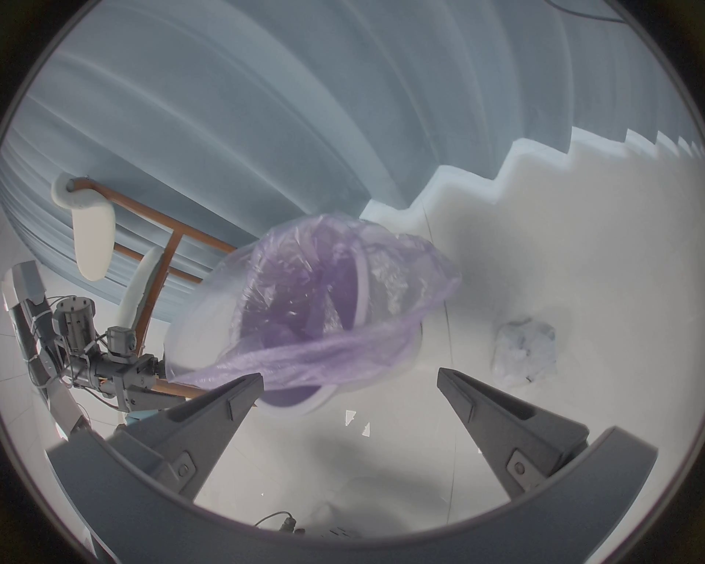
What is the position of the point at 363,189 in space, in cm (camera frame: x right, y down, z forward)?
(3.1, -23.6, 45.0)

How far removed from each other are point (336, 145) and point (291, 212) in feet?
0.824

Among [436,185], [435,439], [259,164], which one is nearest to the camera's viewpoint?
[435,439]

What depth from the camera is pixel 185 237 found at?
41.1cm

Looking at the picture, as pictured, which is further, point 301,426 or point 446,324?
point 301,426

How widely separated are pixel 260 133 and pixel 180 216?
33.3 cm

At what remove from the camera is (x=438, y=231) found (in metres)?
0.369

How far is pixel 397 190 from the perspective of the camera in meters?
0.369

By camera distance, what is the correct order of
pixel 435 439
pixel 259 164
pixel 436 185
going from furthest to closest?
1. pixel 436 185
2. pixel 259 164
3. pixel 435 439

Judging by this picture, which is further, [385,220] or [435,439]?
[385,220]

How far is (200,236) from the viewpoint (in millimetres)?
430

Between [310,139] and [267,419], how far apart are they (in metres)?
0.758

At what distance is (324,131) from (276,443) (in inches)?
31.14

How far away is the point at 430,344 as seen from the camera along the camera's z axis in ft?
1.004

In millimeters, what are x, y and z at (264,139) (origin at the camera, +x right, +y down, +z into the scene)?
(-159, -264, 280)

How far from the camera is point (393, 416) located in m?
0.294

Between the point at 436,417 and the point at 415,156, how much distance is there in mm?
477

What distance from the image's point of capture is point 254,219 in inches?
18.99

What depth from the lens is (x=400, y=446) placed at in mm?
262

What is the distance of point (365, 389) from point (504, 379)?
249 mm

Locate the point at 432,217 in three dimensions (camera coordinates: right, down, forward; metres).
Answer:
(0.181, -0.144, 0.387)

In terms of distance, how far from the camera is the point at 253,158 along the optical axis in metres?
0.288

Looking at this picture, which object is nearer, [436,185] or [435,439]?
[435,439]
